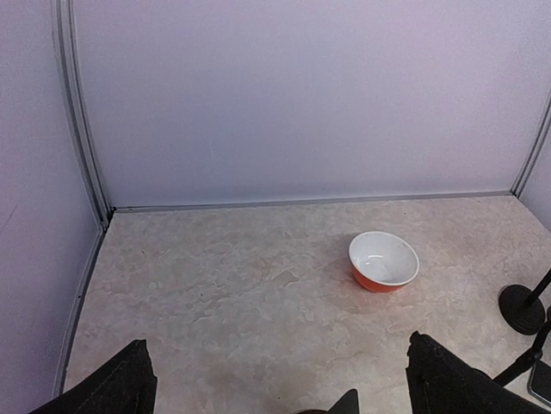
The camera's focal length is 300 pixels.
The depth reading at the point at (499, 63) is 529 millimeters.
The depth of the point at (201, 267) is 484 millimeters.
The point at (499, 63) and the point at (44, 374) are 1061 millimeters apart.
